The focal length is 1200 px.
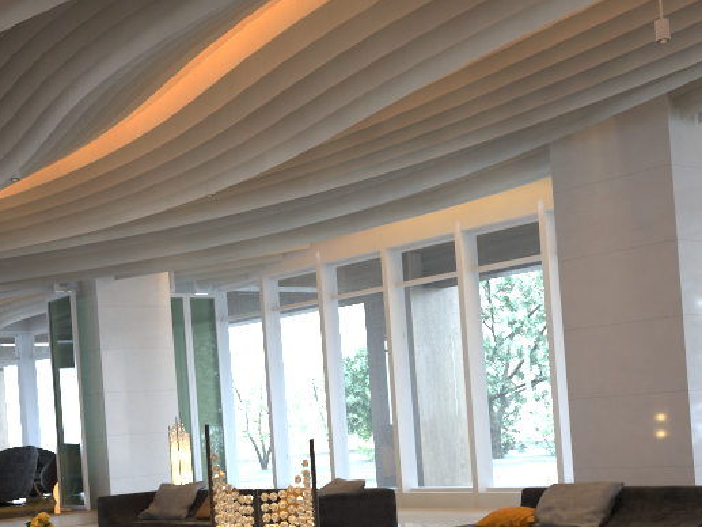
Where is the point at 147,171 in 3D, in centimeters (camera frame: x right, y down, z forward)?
(-203, -90, 1211)

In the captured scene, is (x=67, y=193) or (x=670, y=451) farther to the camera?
(x=67, y=193)

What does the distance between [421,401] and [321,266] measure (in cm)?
263

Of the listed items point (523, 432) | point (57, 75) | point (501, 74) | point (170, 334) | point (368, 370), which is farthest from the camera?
point (170, 334)

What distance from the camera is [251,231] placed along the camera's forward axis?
14.7 m

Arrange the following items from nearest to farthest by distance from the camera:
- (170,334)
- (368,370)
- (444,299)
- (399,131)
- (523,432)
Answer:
(399,131) < (523,432) < (444,299) < (368,370) < (170,334)

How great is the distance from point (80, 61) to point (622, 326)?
5.13m

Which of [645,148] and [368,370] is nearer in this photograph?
[645,148]

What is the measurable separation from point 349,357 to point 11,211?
5.55m

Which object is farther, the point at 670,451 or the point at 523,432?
the point at 523,432

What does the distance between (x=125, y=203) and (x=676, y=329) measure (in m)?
5.83

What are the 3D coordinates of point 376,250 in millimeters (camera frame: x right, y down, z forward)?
(348, -165, 16558)

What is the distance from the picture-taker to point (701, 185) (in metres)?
10.5

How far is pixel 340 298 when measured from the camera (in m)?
17.3

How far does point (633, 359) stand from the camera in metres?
10.4

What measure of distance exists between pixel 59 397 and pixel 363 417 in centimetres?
464

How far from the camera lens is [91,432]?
1739 cm

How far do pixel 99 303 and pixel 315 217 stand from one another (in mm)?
4797

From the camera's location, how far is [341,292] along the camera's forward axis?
56.9ft

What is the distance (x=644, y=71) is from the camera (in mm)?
9096

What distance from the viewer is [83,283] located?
17629mm

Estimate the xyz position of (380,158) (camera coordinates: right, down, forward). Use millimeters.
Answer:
(274, -965, 11425)

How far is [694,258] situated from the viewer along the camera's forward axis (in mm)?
10261
